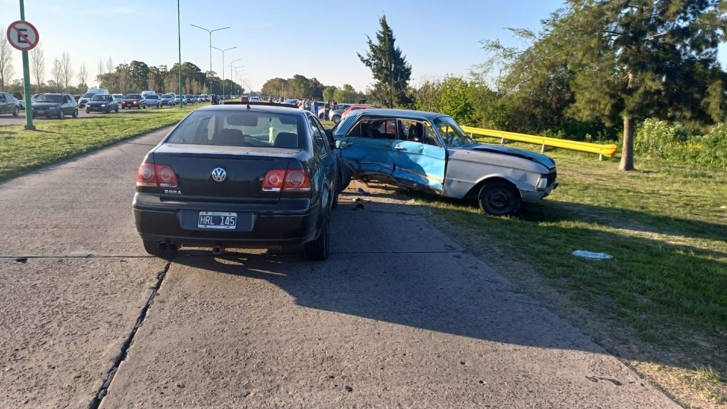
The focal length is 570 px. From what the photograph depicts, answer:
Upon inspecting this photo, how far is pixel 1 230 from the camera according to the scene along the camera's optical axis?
258 inches

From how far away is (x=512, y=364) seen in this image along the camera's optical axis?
379 centimetres

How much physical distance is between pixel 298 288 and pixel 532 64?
21.7m

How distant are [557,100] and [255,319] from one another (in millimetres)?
26486

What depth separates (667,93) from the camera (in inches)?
586

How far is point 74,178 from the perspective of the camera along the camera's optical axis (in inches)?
413

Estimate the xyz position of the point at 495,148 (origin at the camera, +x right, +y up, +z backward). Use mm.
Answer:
(2222, 942, -9586)

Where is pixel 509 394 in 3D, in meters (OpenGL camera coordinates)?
(0.87, -1.13, -3.38)

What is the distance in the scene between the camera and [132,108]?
53.8 metres

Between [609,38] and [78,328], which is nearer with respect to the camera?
[78,328]

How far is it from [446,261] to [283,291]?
2.06 m

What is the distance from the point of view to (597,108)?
16.1 meters

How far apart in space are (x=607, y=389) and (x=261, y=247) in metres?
3.05

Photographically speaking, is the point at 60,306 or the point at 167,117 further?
the point at 167,117

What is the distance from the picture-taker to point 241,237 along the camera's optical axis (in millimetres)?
5023

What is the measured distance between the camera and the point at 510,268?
614cm

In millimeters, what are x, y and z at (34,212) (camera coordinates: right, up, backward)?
(-4365, -107, -7523)

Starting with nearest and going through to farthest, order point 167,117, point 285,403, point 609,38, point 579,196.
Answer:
point 285,403
point 579,196
point 609,38
point 167,117

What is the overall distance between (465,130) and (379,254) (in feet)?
71.1

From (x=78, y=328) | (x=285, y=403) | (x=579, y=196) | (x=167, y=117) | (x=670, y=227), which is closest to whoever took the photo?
(x=285, y=403)

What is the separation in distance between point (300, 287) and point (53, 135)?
16668 millimetres

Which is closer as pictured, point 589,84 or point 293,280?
point 293,280

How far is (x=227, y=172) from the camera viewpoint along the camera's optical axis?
500 cm
